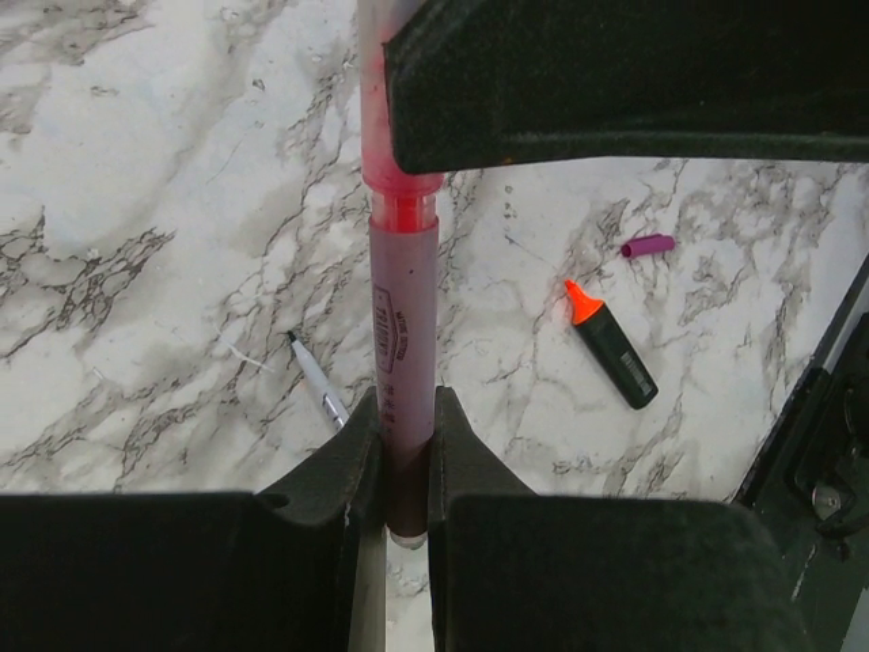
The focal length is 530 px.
Using the usual image convention with the origin at the top-left corner, which has a smaller row index: the black marker at (595, 325) or the pink pen at (402, 224)?
The pink pen

Which of the black marker at (595, 325) or the pink pen at (402, 224) would a ball rolled straight from the camera at constant speed hit first, if aimed at each in turn?
The pink pen

Is a rightward move in the image the correct choice for getting from the black marker at (595, 325) to the silver pen at (327, 397)?
No

To give the silver pen at (327, 397) more sideways clearance from the black marker at (595, 325), which way should the silver pen at (327, 397) be slid in the image, right or left?
Left

Cutting away the image from the bottom up, is the silver pen at (327, 397) gone before the pink pen at (402, 224)?
Yes

